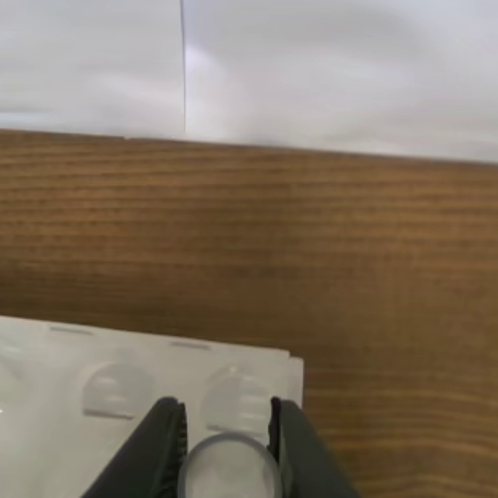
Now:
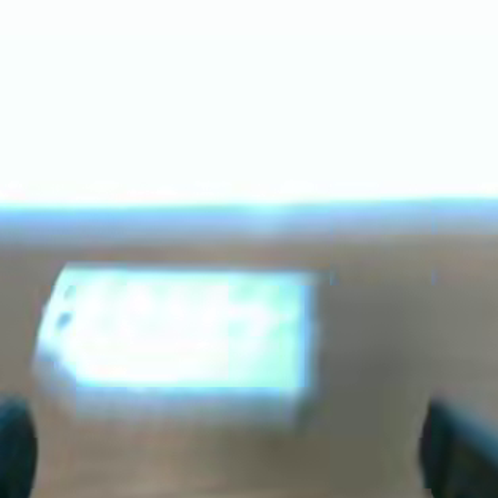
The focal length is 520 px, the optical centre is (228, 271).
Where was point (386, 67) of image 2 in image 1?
out of view
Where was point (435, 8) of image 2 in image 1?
out of view
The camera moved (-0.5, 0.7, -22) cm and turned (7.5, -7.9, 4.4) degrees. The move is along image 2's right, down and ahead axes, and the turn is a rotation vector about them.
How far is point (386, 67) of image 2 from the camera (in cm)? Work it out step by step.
In image 1: out of view, so can't triangulate
Depth ≈ 37.1 cm
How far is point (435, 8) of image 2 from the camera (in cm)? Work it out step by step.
In image 1: out of view, so can't triangulate
Depth ≈ 33.5 cm
